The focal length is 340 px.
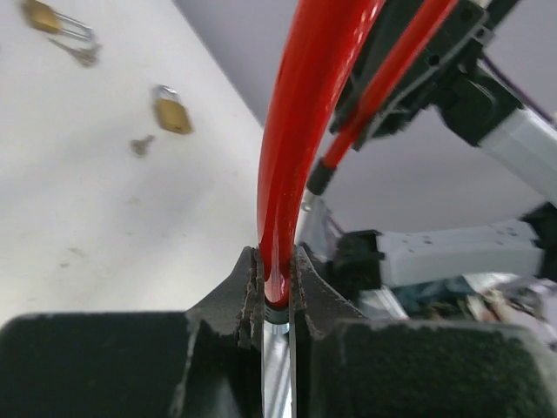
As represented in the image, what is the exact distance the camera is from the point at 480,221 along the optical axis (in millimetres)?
764

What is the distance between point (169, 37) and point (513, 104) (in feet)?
1.641

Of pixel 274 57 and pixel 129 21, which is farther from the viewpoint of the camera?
pixel 274 57

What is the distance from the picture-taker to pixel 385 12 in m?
0.225

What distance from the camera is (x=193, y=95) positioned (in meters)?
0.540

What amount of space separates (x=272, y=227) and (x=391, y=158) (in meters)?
0.686

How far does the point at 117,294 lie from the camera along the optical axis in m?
0.301

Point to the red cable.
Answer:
[296, 131]

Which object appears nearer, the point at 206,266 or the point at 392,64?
the point at 392,64

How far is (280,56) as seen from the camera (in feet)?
2.196

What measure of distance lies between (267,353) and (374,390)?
17.11 inches

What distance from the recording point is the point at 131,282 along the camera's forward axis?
0.318 metres

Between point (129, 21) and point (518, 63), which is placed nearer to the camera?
point (129, 21)

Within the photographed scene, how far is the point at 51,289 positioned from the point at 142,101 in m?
0.268

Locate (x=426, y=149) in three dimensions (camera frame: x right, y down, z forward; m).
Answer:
(0.305, -0.131, 0.704)

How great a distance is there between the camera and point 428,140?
27.30 inches

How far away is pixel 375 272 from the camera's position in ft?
1.545

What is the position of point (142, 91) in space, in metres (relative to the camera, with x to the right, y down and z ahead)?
(-0.179, -0.158, 0.444)
